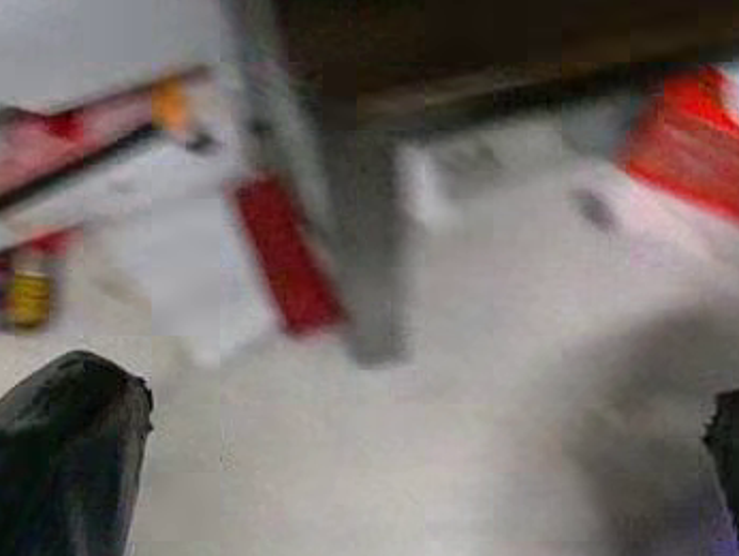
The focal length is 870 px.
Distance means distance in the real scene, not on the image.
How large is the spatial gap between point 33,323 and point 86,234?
0.088 meters

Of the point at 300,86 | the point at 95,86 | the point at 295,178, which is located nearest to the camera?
the point at 300,86

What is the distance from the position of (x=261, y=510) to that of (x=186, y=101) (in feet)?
1.111

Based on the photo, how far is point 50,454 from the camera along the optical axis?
72 millimetres

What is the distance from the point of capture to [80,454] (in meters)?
0.078

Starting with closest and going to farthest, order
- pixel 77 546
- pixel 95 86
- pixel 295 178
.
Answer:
pixel 77 546 → pixel 95 86 → pixel 295 178

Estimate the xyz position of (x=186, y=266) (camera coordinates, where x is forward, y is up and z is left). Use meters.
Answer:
(0.728, 0.008, 0.153)

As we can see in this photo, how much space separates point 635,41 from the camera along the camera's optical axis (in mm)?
316

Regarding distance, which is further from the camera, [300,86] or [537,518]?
[537,518]

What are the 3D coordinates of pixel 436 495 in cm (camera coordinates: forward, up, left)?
(69.2, -17.6, -5.4)

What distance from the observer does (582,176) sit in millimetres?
769

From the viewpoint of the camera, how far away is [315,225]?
0.716 m

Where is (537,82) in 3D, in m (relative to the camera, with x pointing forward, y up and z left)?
(0.320, 0.069, -0.059)

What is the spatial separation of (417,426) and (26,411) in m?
0.644

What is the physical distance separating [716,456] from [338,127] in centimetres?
24.9

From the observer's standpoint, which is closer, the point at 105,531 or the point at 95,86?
the point at 105,531

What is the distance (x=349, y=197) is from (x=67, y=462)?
346 mm

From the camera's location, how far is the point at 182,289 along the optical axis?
0.723 meters

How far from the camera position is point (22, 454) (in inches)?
2.79

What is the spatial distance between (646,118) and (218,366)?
15.74 inches

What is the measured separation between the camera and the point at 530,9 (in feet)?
1.034

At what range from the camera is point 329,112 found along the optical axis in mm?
318
